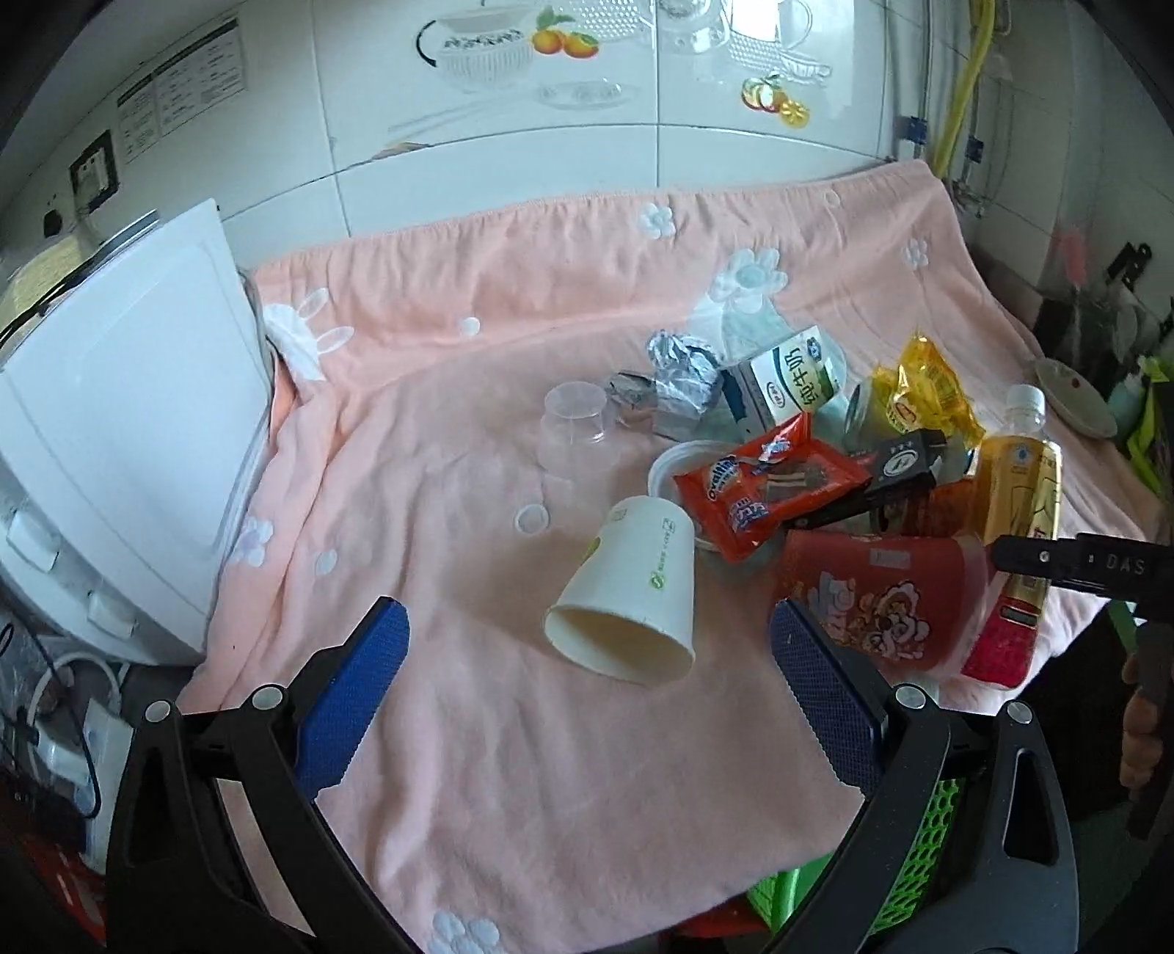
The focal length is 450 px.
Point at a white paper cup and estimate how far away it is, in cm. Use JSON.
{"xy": [650, 538], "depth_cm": 22.2}
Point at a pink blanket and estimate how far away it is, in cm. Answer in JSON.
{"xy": [523, 803], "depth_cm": 17.6}
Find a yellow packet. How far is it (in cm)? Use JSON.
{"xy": [927, 392], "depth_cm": 25.0}
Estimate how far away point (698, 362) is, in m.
0.31
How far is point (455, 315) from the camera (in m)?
0.42
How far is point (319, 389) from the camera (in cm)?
35.2
